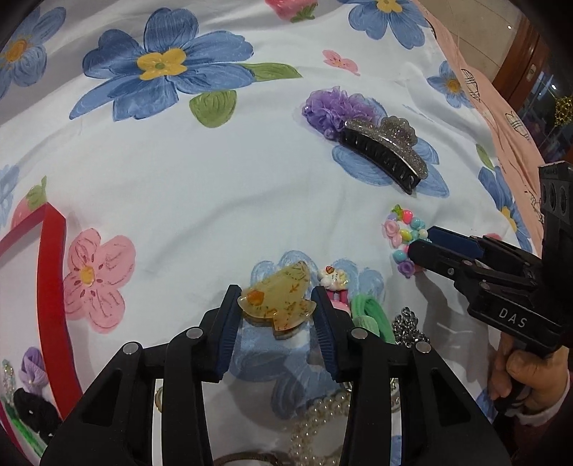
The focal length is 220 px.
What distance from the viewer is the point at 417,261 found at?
0.457 ft

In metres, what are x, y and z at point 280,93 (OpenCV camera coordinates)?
(0.005, -0.169, 0.224)

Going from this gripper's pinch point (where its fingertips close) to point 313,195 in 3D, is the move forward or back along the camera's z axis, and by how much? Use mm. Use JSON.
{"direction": "forward", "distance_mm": 31}

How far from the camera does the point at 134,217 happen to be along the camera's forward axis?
0.138 metres

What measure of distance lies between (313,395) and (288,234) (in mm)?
105

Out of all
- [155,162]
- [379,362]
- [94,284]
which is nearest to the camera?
[379,362]

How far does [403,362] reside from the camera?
2.47 inches

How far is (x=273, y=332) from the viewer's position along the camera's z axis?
0.120 metres

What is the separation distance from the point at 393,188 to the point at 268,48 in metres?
0.307

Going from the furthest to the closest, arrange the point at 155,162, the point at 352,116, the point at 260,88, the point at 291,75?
the point at 291,75, the point at 260,88, the point at 352,116, the point at 155,162

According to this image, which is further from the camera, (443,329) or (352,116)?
(352,116)

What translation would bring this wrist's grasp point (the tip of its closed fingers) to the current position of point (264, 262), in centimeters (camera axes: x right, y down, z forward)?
(-0.7, -1.8, 0.6)

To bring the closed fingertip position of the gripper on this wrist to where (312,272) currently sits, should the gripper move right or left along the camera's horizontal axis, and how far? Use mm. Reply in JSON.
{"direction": "right", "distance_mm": 23}

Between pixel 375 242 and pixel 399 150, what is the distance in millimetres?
94

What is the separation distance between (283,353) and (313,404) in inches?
1.51

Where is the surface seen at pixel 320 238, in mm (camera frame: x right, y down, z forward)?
(30, 2, 148)

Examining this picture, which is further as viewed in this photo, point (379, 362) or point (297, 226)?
point (297, 226)

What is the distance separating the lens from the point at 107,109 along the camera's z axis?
0.175 metres

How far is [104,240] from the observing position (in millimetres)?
128

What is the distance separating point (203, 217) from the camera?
144 mm

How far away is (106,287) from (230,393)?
106mm

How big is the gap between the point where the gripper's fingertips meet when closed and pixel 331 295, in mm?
35

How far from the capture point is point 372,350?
0.066m

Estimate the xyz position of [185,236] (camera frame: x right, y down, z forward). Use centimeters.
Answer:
(-6.0, 0.1, 13.7)

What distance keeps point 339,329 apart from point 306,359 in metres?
0.049

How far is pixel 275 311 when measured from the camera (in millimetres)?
107

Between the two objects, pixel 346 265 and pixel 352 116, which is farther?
pixel 352 116
